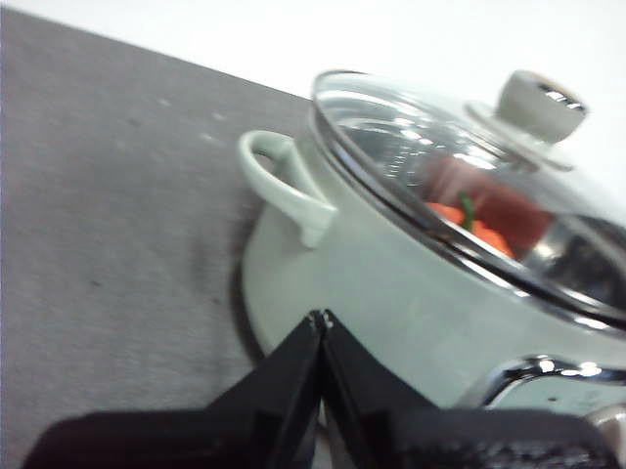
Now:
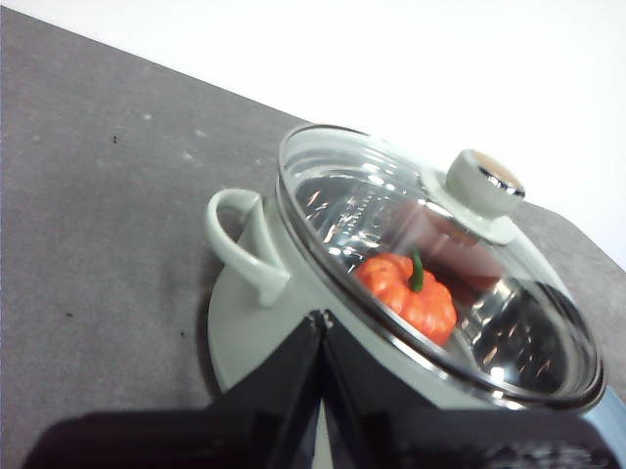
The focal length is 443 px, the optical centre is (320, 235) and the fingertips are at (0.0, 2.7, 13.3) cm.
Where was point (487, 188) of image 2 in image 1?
[547, 104]
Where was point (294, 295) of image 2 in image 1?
[343, 231]
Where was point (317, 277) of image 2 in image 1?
[370, 205]
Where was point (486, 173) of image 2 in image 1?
[546, 88]
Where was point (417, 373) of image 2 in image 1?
[492, 294]
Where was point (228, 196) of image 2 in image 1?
[260, 139]
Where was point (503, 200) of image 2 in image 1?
[565, 116]
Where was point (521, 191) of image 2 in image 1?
[584, 108]
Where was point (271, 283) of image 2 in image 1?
[316, 218]
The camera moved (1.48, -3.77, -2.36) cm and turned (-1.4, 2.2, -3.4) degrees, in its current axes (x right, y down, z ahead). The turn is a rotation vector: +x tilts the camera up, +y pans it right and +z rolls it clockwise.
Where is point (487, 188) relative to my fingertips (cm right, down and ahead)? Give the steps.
In image 1: (547, 104)
Lens distortion: small
With the camera's turn undone = (547, 104) rotated by (1.4, -2.2, 3.4) degrees = (535, 108)
Parallax in y = 108 - 188 = -80 px
Pixels from centre = 108 - 235 = -127 px
Depth = (focal length × move down - pixels from centre × move ahead) / parallax = (443 × (-3.77) - (-127) × (-2.36)) / (-80) = (-1670.11 - 299.72) / (-80) = -1969.83 / (-80) = 24.6 cm
Right of the camera = (x - centre x) × depth / focal length = (487 - 320) × 24.6 / 443 = 9.3 cm
Down from the camera = (y - centre y) × depth / focal length = (188 - 235) × 24.6 / 443 = -2.6 cm
From the fingertips = (right, down, depth) - fingertips = (9.3, -2.6, 24.6) - (0.0, 2.7, 13.3) = (9.3, -5.3, 11.3) cm
Is that point where the fingertips would close? no
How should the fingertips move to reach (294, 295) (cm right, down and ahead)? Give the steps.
In image 1: (343, 231)
Lens distortion: small
With the camera's turn undone = (343, 231) rotated by (1.4, -2.2, 3.4) degrees = (327, 221)
Parallax in y = 221 - 295 = -74 px
Pixels from centre = 221 - 235 = -14 px
Depth = (focal length × move down - pixels from centre × move ahead) / parallax = (443 × (-3.77) - (-14) × (-2.36)) / (-74) = (-1670.11 - 33.04) / (-74) = -1703.15 / (-74) = 23.0 cm
Right of the camera = (x - centre x) × depth / focal length = (294 - 320) × 23.0 / 443 = -1.3 cm
Down from the camera = (y - centre y) × depth / focal length = (295 - 235) × 23.0 / 443 = 3.1 cm
From the fingertips = (right, down, depth) - fingertips = (-1.3, 3.1, 23.0) - (0.0, 2.7, 13.3) = (-1.3, 0.4, 9.7) cm
Is that point where the fingertips would close? no
